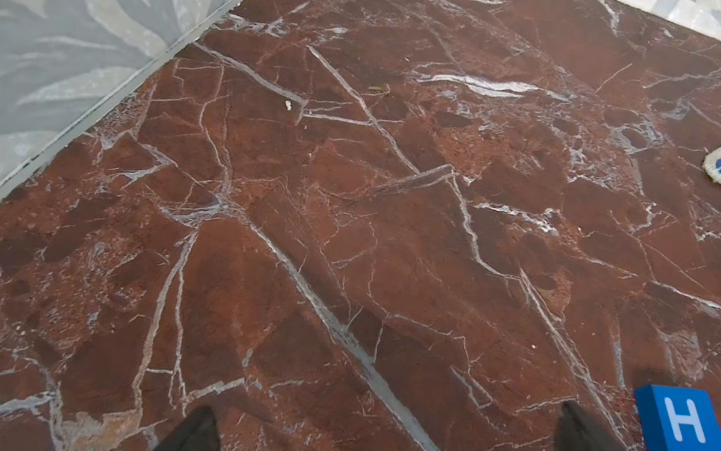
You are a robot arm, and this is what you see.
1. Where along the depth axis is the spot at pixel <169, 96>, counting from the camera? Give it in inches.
11.4 inches
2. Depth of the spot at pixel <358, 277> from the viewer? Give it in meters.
0.237 meters
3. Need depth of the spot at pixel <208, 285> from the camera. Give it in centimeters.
23.0 centimeters
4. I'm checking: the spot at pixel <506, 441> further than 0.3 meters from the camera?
No
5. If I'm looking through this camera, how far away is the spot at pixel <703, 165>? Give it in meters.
0.286 meters
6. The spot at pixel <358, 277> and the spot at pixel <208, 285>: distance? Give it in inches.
3.3 inches
